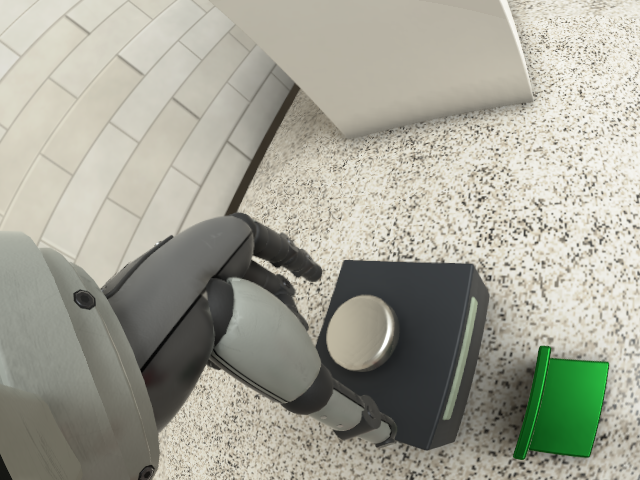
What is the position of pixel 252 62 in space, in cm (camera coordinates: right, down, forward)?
(-15.2, -39.9, 61.8)

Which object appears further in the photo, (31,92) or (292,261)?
(31,92)

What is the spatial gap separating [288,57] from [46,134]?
0.386 meters

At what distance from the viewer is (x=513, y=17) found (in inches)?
13.63

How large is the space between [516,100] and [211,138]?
51.0 cm

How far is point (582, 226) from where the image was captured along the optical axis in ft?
0.627

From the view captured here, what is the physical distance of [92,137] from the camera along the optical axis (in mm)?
392

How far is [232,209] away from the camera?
146.3 centimetres

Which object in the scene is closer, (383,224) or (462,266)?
(462,266)

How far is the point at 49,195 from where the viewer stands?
1.133ft

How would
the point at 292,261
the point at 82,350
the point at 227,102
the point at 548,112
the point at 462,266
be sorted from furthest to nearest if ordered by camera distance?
the point at 227,102
the point at 548,112
the point at 462,266
the point at 292,261
the point at 82,350

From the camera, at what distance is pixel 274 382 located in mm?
77

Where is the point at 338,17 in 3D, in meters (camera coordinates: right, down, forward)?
(0.019, -0.229, 0.268)

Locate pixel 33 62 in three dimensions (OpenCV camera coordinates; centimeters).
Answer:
(-45.9, -28.4, 29.4)

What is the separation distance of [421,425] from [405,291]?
0.296ft

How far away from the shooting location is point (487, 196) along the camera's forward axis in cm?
26.5

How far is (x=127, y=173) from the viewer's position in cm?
44.1

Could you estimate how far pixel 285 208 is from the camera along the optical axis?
18.58 inches

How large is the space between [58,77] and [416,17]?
0.524 metres

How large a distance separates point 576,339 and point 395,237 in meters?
0.198

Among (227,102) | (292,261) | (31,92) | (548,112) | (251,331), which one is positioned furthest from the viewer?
(227,102)

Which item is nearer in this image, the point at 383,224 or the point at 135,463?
the point at 135,463

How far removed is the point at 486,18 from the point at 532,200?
17.4cm
